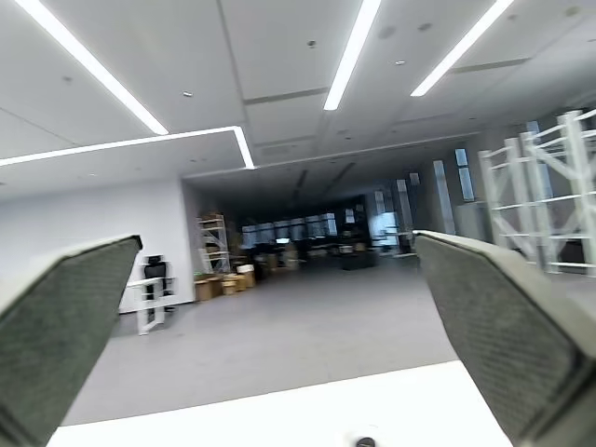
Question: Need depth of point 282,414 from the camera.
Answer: Its depth is about 43.6 cm.

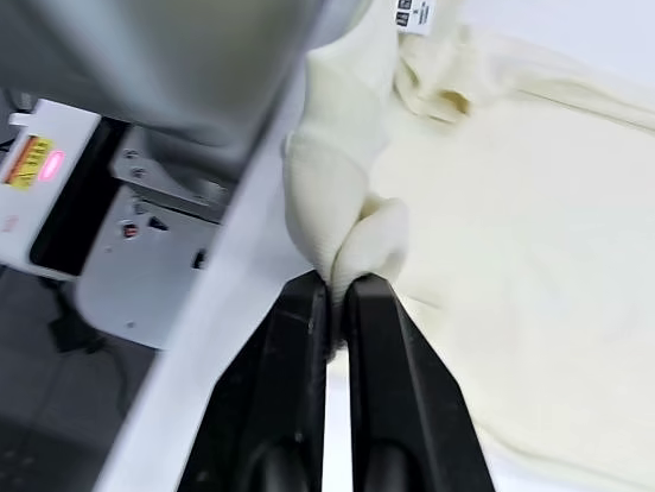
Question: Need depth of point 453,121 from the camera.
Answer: Its depth is about 23.5 cm.

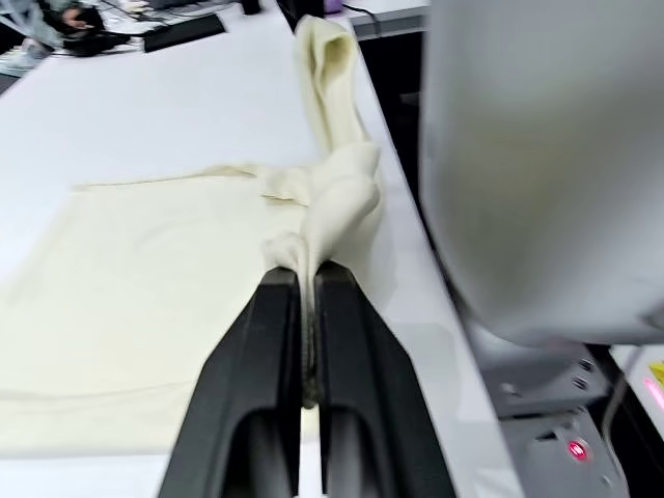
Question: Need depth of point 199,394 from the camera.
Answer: Its depth is about 6.1 cm.

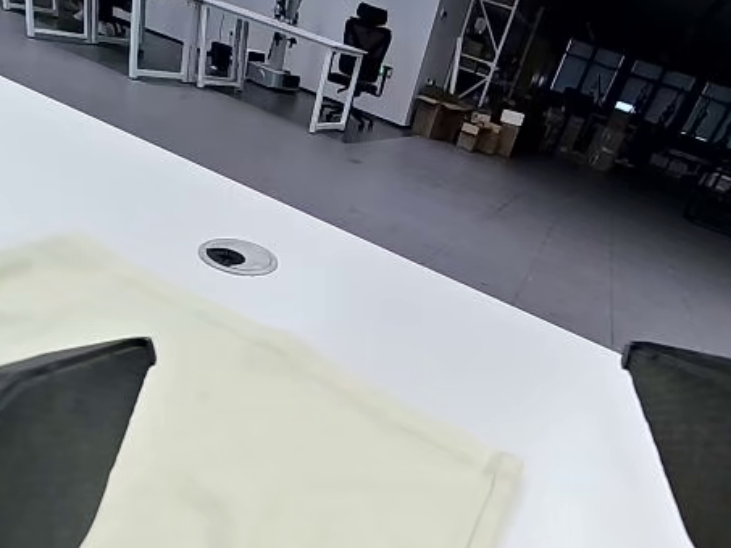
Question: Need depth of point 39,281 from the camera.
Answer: Its depth is about 30.3 cm.

